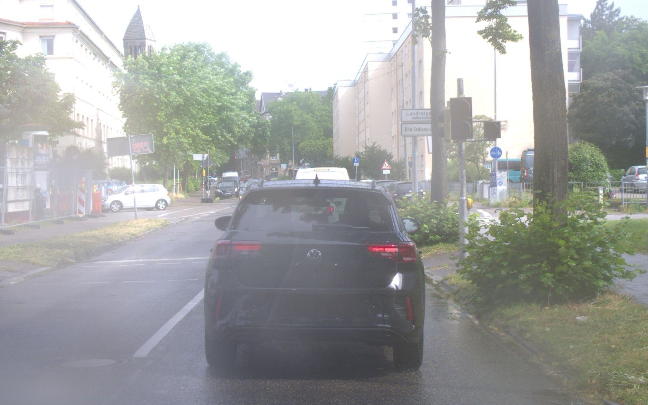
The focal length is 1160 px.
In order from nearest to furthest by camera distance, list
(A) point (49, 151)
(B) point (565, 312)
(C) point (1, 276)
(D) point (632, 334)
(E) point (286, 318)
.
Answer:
(E) point (286, 318) < (D) point (632, 334) < (B) point (565, 312) < (C) point (1, 276) < (A) point (49, 151)

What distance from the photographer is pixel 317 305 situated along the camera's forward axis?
28.1 ft

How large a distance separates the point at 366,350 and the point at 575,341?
2.54 m

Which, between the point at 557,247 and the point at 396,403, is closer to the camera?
the point at 396,403

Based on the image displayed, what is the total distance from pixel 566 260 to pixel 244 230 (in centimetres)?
527

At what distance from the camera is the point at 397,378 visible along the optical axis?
8.73 m

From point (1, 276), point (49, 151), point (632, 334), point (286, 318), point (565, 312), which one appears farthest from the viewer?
point (49, 151)

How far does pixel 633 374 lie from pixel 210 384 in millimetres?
3199

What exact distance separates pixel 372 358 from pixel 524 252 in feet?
17.5

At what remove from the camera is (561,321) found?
1174 centimetres

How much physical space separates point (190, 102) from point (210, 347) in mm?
70944

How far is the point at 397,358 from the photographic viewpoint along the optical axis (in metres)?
8.64

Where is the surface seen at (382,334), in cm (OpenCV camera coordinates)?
(45, 100, 859)

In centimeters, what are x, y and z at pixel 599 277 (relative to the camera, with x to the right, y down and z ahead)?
(307, 87, 1279)

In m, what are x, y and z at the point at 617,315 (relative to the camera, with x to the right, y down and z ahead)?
(3.06, 1.20, 11.98)

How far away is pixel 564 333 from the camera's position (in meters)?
11.0

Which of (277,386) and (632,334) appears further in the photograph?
(632,334)

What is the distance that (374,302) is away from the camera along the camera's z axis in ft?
28.3

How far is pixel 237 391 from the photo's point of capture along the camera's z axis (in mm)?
8579

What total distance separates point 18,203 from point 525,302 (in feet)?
107

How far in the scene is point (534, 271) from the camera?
12.9 m

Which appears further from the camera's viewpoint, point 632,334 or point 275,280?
point 632,334

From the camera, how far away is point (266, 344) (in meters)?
8.67
